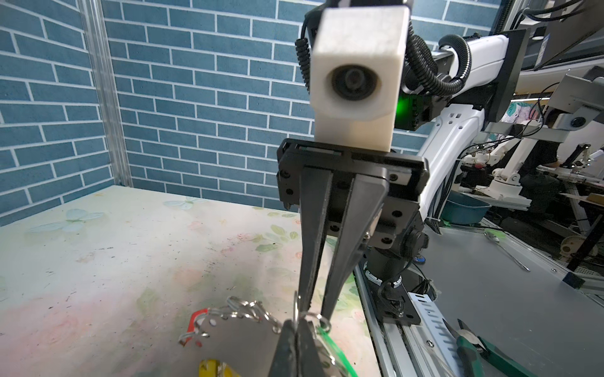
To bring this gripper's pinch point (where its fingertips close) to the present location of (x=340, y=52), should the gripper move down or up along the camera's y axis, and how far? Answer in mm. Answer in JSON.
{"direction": "up", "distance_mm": 100}

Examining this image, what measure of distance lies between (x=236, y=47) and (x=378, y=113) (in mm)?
622

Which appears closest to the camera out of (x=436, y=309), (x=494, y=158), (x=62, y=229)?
(x=436, y=309)

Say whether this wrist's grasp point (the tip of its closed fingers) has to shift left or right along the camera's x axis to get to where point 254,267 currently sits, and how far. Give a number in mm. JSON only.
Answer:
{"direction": "left", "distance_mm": 76}

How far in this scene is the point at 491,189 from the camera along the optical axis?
1.02 m

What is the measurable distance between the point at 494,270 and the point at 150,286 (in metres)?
0.75

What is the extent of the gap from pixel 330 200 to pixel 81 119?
77.6cm

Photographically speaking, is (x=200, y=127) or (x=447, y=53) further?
(x=200, y=127)

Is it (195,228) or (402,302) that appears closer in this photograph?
(402,302)

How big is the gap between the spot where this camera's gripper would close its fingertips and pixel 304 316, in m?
0.02

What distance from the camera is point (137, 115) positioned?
2.127ft

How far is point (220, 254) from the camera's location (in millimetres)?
436

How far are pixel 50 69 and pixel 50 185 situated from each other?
0.25 m

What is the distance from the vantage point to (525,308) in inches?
16.15

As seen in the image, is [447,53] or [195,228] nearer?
[447,53]

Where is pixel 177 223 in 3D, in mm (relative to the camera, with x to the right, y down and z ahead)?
(-283, 39, 519)

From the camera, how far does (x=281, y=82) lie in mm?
577

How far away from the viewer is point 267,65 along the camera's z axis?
1.854 feet

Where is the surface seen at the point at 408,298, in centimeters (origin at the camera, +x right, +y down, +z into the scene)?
(20.5, 15.4, 37.8)

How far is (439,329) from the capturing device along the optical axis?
1.112 ft

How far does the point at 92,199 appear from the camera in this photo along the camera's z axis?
570 millimetres

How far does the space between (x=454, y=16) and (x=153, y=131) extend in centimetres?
85.9

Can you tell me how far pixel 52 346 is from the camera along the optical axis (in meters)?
0.25

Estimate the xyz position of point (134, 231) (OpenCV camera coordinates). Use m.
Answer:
(-0.348, 0.052, 0.465)

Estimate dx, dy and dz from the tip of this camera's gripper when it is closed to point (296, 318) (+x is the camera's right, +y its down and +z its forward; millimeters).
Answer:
(2, 3, 16)

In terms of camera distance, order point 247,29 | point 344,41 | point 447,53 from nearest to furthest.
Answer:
1. point 344,41
2. point 447,53
3. point 247,29

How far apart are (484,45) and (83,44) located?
33.99 inches
